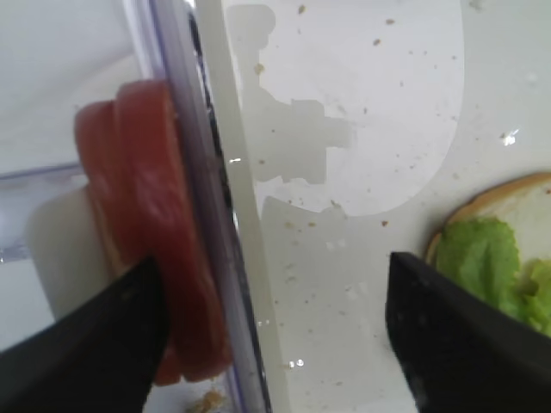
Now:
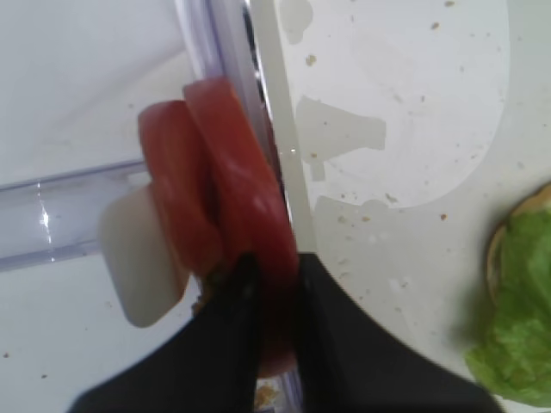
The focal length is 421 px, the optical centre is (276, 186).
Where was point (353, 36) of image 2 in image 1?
[300, 48]
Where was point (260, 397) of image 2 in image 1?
[207, 403]
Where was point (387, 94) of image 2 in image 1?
[332, 104]
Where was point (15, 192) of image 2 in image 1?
out of view
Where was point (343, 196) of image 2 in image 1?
[290, 202]
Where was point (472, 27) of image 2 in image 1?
[411, 45]
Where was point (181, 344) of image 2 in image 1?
on the gripper
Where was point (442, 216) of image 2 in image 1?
[384, 222]
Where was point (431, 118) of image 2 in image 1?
[373, 129]
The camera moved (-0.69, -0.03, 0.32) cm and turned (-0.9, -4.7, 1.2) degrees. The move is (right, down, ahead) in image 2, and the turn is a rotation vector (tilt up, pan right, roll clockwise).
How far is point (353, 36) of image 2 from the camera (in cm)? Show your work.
Match in image 1: (300, 48)
Lens distortion: small
Corrected for the turn = (300, 48) rotated by (0.9, 4.7, -1.2) degrees = (332, 39)
Shift in x = 332 − 353 = -21 px
Pixels from centre = 332 − 276 = 56 px
Depth = (focal length × move right − pixels from centre × move ahead) / shift = (421 × (-0.69) − 56 × 0.32) / (-21) = (-290.49 − 17.92) / (-21) = -308.41 / (-21) = 14.7 cm
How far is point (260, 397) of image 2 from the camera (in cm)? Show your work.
Match in image 1: (207, 403)
Lens distortion: small
Corrected for the turn = (207, 403) rotated by (0.9, 4.7, -1.2) degrees = (247, 394)
Shift in x = 247 − 260 = -13 px
Pixels from centre = 247 − 276 = -29 px
Depth = (focal length × move right − pixels from centre × move ahead) / shift = (421 × (-0.69) − (-29) × 0.32) / (-13) = (-290.49 − (-9.28)) / (-13) = -281.21 / (-13) = 21.6 cm
